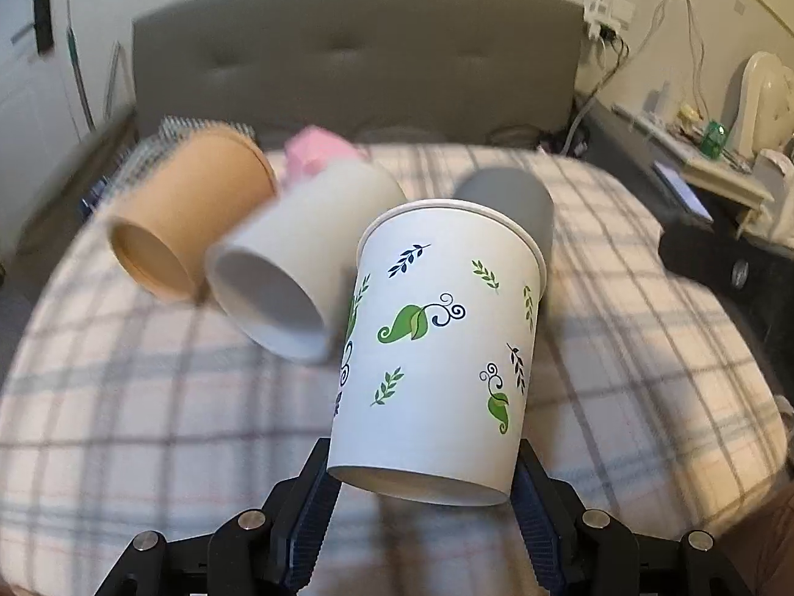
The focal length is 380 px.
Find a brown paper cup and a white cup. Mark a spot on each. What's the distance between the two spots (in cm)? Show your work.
Brown paper cup: pixel (216, 178), depth ≈ 17.3 cm
White cup: pixel (451, 276), depth ≈ 9.9 cm
Difference in the image plane ≈ 14.6 cm
Depth difference = 17.3 - 9.9 = 7.4 cm
Straight-line distance = √(difference in the image plane² + depth difference²) = √(14.6² + 7.4²) = 16.4 cm
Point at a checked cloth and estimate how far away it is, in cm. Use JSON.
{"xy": [138, 414], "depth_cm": 15.5}
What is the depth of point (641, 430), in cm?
17.9
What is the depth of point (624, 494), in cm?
15.6
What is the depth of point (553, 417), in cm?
18.0
